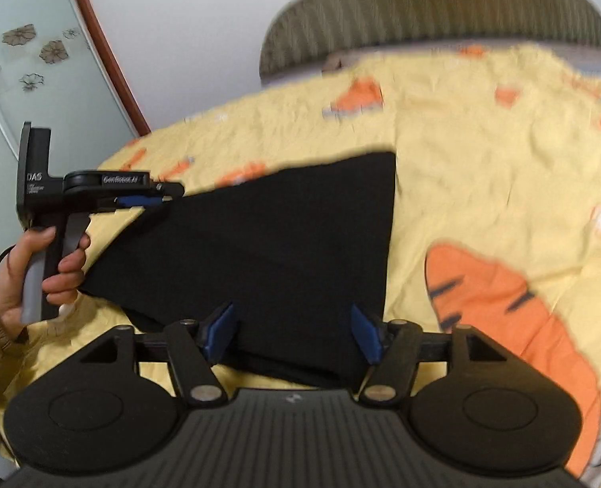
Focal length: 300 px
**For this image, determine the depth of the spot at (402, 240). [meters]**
0.214 meters

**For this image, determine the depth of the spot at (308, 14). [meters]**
0.989 meters

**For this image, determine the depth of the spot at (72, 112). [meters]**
0.974 meters

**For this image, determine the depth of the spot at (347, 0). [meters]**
0.928 meters

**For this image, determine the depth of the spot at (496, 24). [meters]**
0.860 meters

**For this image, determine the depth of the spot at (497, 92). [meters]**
0.351 meters

